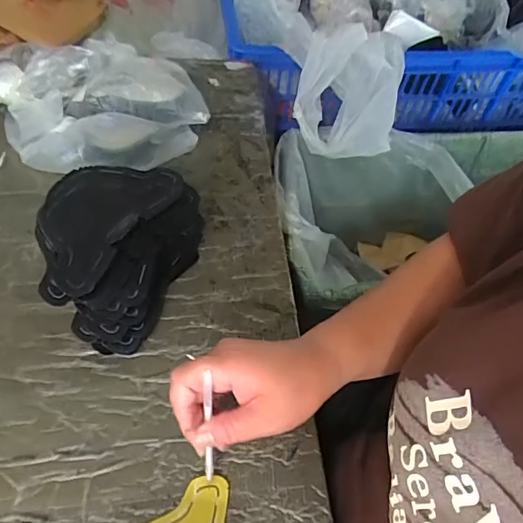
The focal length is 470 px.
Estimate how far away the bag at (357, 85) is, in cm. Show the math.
Edge pixels: (348, 24), (348, 157)
Physical span ~ 20.4 cm
Span in pixels = 157 - 24 = 133 px
Distance from the camera = focal length * physical span / span in pixels = 470 * 20.4 / 133 = 72.1 cm
